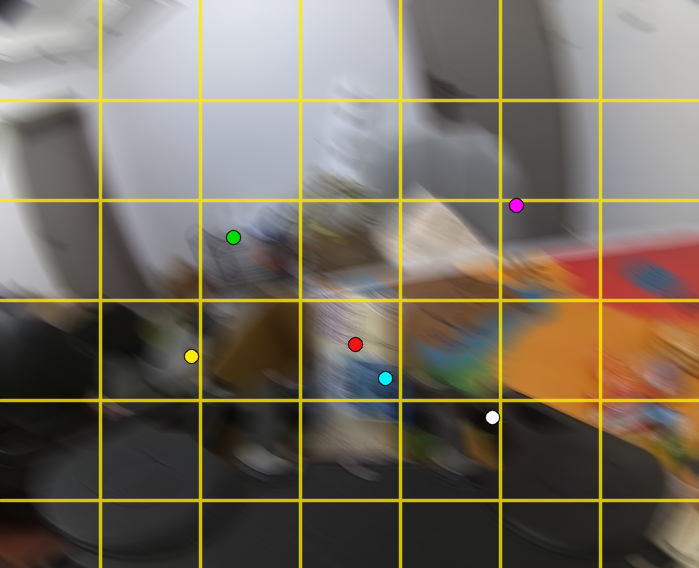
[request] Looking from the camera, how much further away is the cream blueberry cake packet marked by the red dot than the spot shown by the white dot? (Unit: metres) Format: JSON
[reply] {"value_m": 0.051}
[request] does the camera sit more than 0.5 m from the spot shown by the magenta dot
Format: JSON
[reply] {"value": true}
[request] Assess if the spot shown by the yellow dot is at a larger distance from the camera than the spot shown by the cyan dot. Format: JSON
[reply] {"value": true}
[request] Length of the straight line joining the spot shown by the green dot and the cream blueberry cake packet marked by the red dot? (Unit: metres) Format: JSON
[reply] {"value_m": 1.979}
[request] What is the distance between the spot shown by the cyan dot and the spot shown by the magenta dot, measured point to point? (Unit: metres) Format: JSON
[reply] {"value_m": 0.868}
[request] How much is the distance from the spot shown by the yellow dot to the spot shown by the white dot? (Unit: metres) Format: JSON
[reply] {"value_m": 1.996}
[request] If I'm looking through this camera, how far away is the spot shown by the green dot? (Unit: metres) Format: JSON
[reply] {"value_m": 1.918}
